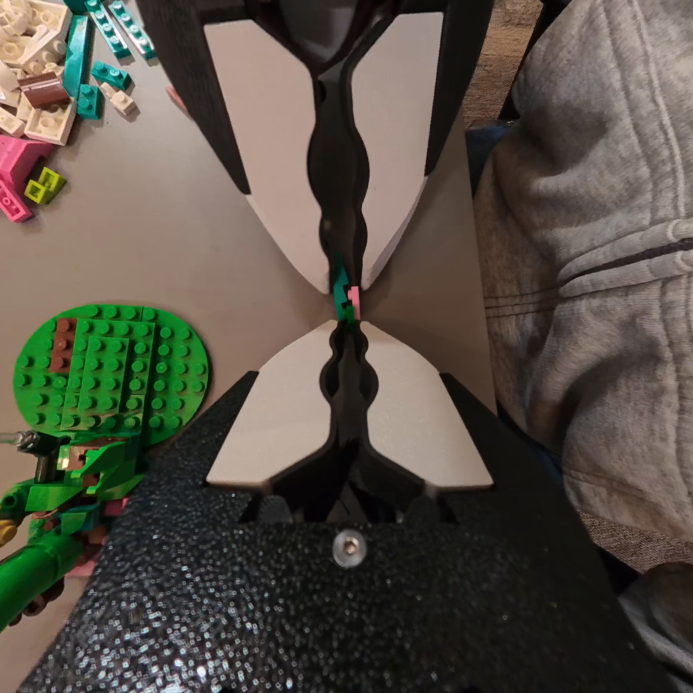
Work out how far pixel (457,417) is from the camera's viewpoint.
The camera is 8.0 centimetres from pixel (457,417).

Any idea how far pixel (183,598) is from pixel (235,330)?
11.4 centimetres or so.

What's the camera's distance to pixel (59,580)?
Its depth is about 10.3 centimetres.

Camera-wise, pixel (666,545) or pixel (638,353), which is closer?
Pixel (638,353), I think.

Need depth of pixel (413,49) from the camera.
8.3 centimetres, roughly.

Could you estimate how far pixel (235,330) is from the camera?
Pixel (235,330) sits about 14.3 centimetres away.

